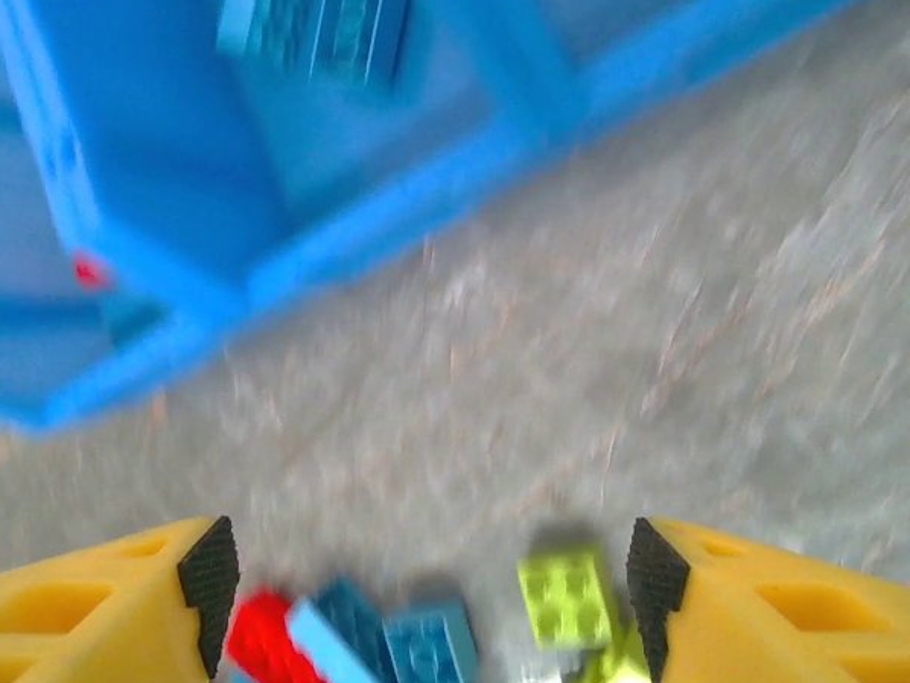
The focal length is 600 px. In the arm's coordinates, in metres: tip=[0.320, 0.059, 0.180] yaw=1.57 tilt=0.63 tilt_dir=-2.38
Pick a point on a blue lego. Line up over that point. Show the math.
Blue lego: at (428, 638)
Spot straight below the gripper: (614, 401)
Error right in the picture ≈ -0.075 m
Error up in the picture ≈ -0.106 m
Picture right, in the arm's axes = (cos(yaw), sin(yaw)) = (cos(1.57), sin(1.57)) = (0.001, 1.000)
Picture up, in the arm's axes = (-sin(yaw), cos(yaw)) = (-1.000, 0.001)
Move = error right × picture right + error up × picture up = -0.075 × (0.001, 1.000) + (-0.106) × (-1.000, 0.001) = (0.106, -0.075) m
Goal = tip + move = (0.320, 0.059) + (0.106, -0.075) = (0.426, -0.016) m
Length of the move = √(0.106² + (-0.075)²) = 0.130 m
Lined up already (within 0.02 m)? 0.130 ≥ 0.02, so no
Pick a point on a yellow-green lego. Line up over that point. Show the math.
Yellow-green lego: at (566, 587)
Spot straight below the gripper: (614, 401)
Error right in the picture ≈ -0.015 m
Error up in the picture ≈ -0.072 m
Picture right, in the arm's axes = (cos(yaw), sin(yaw)) = (cos(1.57), sin(1.57)) = (0.001, 1.000)
Picture up, in the arm's axes = (-sin(yaw), cos(yaw)) = (-1.000, 0.001)
Move = error right × picture right + error up × picture up = -0.015 × (0.001, 1.000) + (-0.072) × (-1.000, 0.001) = (0.072, -0.015) m
Goal = tip + move = (0.320, 0.059) + (0.072, -0.015) = (0.392, 0.044) m
Length of the move = √(0.072² + (-0.015)²) = 0.074 m
Lined up already (within 0.02 m)? 0.074 ≥ 0.02, so no
